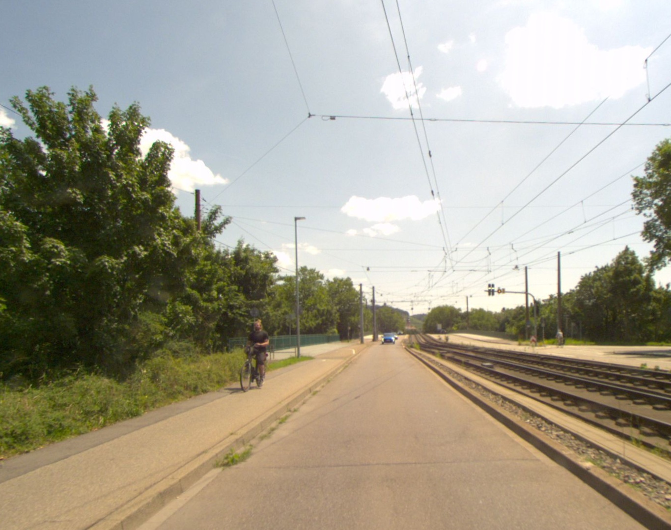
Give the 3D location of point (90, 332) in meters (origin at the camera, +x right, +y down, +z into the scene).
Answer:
(-4.97, 1.46, 9.66)

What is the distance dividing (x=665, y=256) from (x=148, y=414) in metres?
41.3

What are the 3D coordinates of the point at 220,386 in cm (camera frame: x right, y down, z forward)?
(-308, 334, 1213)

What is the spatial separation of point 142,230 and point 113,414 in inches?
133

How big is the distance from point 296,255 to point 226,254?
23.0 ft

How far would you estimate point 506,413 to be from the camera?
7.47m

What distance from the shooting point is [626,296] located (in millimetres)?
51024

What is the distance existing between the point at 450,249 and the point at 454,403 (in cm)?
2150

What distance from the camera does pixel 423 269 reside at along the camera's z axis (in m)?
29.6

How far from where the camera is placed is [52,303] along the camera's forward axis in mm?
9483

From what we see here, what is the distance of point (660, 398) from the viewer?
9514 mm

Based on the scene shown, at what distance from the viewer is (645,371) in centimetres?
1312

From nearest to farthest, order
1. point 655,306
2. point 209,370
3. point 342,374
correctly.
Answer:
point 209,370 < point 342,374 < point 655,306

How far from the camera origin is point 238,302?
31.5m

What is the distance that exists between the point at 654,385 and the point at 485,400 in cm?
537

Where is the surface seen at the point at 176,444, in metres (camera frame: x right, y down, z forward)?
(-2.28, 2.60, 6.38)

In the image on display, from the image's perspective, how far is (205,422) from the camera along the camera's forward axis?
8004 millimetres

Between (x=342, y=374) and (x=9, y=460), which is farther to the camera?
(x=342, y=374)

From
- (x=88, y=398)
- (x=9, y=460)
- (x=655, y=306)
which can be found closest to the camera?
(x=9, y=460)

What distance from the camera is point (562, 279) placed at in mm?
53988

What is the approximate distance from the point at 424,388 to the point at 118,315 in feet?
25.4

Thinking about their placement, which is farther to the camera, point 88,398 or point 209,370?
point 209,370

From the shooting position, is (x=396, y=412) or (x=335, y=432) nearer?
(x=335, y=432)
